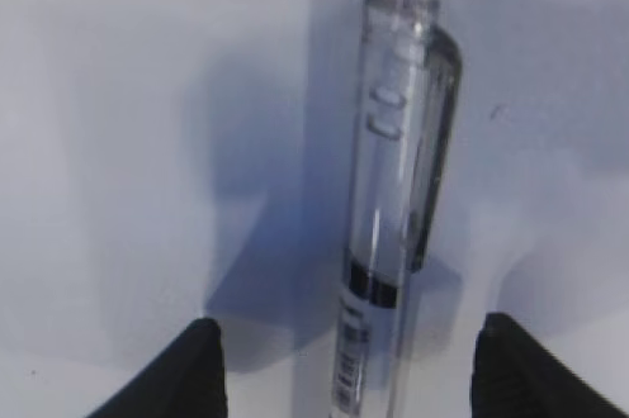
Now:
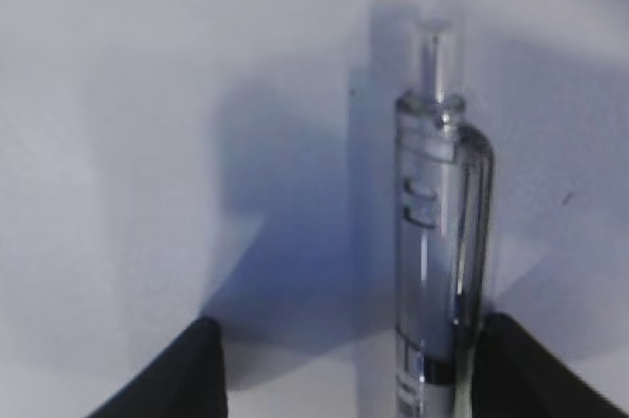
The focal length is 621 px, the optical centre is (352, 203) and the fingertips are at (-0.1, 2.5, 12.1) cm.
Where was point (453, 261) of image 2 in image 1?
[411, 177]
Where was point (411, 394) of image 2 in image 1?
[357, 318]
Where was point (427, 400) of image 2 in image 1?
[371, 324]
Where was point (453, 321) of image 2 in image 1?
[404, 240]
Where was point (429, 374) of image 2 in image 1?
[375, 296]
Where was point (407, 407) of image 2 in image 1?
[352, 331]
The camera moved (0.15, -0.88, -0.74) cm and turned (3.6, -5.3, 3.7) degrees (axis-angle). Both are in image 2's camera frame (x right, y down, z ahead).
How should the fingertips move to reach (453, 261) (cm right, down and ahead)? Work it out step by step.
Same point in image 1: (411, 177)
Lens distortion: small
Without the rotation = (411, 177) rotated by (-3.6, 5.3, -3.7) degrees = (469, 210)
Parallax in y = 210 - 261 = -51 px
Pixels from centre = 210 - 203 = 7 px
Depth = (focal length × move down - pixels from centre × move ahead) / parallax = (621 × (-0.88) - 7 × (-0.74)) / (-51) = (-546.48 - (-5.18)) / (-51) = -541.3 / (-51) = 10.6 cm
Right of the camera = (x - centre x) × depth / focal length = (453 - 352) × 10.6 / 621 = 1.7 cm
Down from the camera = (y - centre y) × depth / focal length = (261 - 203) × 10.6 / 621 = 1.0 cm
Offset = (right, down, depth) - fingertips = (1.7, 1.0, 10.6) - (-0.1, 2.5, 12.1) = (1.8, -1.5, -1.5) cm
If I closed now, would that point be between the fingertips? no
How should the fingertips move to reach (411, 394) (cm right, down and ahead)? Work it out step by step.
Same point in image 1: (357, 318)
Lens distortion: small
Without the rotation = (357, 318) rotated by (-3.6, 5.3, -3.7) degrees = (424, 357)
Parallax in y = 357 - 394 = -37 px
Pixels from centre = 357 - 203 = 154 px
Depth = (focal length × move down - pixels from centre × move ahead) / parallax = (621 × (-0.88) - 154 × (-0.74)) / (-37) = (-546.48 - (-113.96)) / (-37) = -432.52 / (-37) = 11.7 cm
Right of the camera = (x - centre x) × depth / focal length = (411 - 352) × 11.7 / 621 = 1.1 cm
Down from the camera = (y - centre y) × depth / focal length = (394 - 203) × 11.7 / 621 = 3.6 cm
Offset = (right, down, depth) - fingertips = (1.1, 3.6, 11.7) - (-0.1, 2.5, 12.1) = (1.2, 1.1, -0.4) cm
If I closed now, would that point be between the fingertips? yes
